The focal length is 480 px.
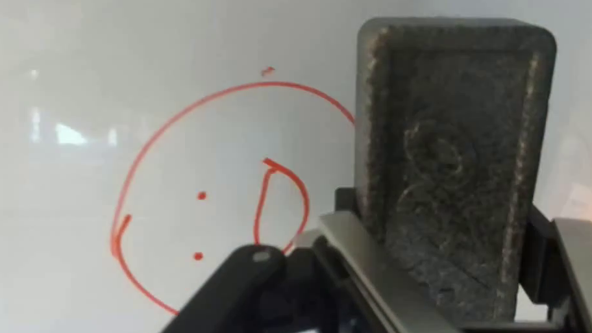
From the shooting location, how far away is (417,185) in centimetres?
13.4

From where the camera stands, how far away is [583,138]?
0.977 ft

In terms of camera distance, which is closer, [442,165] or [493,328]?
[493,328]

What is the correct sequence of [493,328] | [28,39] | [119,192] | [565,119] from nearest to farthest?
[493,328], [28,39], [119,192], [565,119]

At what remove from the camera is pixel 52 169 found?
0.195m

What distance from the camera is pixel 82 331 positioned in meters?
0.229

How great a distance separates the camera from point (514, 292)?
142 mm

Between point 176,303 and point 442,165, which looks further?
point 176,303

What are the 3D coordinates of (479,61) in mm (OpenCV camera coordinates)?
(49, -28, 124)

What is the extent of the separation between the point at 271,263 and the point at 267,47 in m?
0.115

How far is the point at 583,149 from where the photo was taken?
30.1cm

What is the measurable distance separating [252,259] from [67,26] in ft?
0.386

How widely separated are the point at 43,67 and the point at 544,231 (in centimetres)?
17.6

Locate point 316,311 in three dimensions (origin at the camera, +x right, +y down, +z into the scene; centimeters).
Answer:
(0.5, 3.5, 11.6)

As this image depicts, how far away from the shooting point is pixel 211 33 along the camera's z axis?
0.192 m

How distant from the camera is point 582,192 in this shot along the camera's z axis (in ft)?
1.049

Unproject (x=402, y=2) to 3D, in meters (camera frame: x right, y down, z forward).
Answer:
(0.050, -0.076, 0.215)

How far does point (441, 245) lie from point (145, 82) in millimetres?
128

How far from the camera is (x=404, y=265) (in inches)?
5.55

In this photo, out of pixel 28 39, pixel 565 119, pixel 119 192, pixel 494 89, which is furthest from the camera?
pixel 565 119

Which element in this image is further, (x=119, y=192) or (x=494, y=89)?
(x=119, y=192)

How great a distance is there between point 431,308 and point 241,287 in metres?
0.039

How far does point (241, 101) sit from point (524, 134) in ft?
0.391
